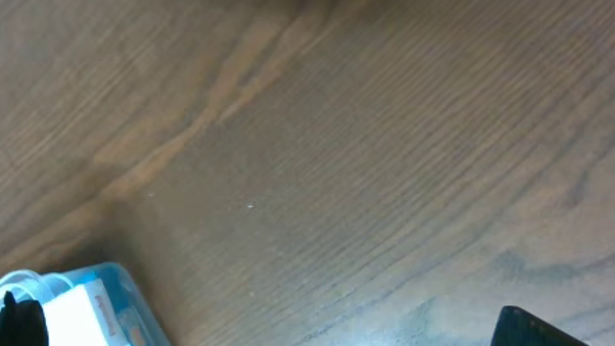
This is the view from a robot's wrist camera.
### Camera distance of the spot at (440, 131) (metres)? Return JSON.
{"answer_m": 0.294}

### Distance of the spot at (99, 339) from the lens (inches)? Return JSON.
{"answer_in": 11.3}

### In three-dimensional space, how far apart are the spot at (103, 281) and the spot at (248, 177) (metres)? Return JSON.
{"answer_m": 0.127}

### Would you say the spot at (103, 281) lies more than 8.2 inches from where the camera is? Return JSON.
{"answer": true}

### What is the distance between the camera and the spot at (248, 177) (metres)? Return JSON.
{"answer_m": 0.319}

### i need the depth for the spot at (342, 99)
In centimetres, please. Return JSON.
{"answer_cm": 30.5}

